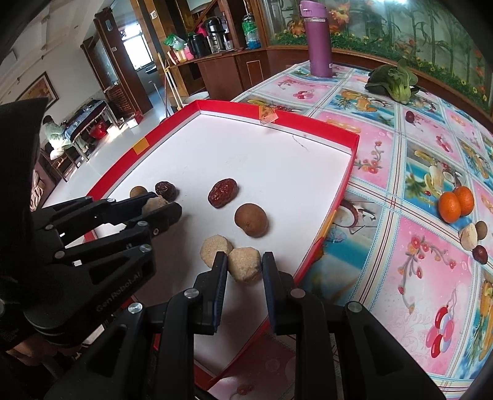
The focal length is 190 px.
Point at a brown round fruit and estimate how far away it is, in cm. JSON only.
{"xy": [250, 217], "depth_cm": 13.9}
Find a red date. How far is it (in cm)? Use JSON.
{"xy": [225, 190], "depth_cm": 16.7}
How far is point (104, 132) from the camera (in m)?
2.809
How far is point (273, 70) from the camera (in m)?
1.150
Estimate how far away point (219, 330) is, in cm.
11.3
